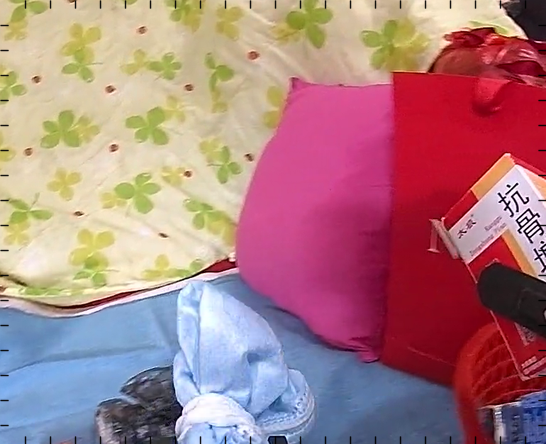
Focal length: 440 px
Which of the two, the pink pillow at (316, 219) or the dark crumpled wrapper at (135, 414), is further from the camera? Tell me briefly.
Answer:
That's the pink pillow.
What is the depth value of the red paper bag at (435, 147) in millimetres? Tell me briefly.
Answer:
The depth is 378 millimetres.
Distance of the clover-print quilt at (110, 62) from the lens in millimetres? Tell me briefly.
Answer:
Around 934 millimetres.
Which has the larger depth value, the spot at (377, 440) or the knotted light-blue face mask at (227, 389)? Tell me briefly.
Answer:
The spot at (377, 440), it's more distant.
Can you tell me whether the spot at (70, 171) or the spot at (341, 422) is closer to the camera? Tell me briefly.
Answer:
Going with the spot at (341, 422).
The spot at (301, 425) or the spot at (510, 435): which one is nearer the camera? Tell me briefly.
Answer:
That would be the spot at (301, 425).
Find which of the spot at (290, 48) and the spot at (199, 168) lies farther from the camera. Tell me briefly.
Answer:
The spot at (199, 168), by depth.
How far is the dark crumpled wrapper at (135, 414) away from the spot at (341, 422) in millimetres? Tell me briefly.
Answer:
~204 millimetres
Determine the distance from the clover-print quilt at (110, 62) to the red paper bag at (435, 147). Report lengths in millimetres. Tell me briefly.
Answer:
About 818 millimetres apart.
